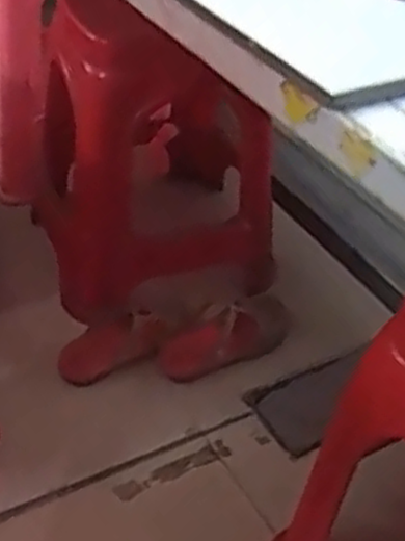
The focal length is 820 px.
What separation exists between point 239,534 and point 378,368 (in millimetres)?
409

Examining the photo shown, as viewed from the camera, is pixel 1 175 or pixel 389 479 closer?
pixel 389 479

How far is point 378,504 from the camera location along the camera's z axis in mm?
1063

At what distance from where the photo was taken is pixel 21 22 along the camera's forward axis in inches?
53.27

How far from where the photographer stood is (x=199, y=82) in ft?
4.13

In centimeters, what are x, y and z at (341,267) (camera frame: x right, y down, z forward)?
(22.1, -0.5, 133.0)

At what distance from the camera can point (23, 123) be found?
143.5cm

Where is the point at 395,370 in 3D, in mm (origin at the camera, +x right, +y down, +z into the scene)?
(163, 84, 713)

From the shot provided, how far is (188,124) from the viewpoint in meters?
1.53

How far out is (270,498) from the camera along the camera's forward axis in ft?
3.53

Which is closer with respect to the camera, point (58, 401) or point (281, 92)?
point (281, 92)

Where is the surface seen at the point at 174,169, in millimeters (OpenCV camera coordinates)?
(-55, -203, 1628)

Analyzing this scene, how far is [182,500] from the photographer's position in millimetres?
1086

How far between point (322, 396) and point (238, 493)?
0.649 ft

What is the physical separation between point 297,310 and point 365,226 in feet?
0.78

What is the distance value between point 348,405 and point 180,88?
684mm

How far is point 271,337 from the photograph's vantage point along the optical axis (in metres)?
1.30

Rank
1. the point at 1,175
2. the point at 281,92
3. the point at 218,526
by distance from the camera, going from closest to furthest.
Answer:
the point at 281,92 → the point at 218,526 → the point at 1,175

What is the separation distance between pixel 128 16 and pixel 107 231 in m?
0.36

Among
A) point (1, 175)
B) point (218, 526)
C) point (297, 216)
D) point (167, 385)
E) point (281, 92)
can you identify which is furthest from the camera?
point (1, 175)

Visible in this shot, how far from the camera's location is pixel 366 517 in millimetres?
1056

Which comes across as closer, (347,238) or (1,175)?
(347,238)

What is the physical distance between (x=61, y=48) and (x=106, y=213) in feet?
0.86
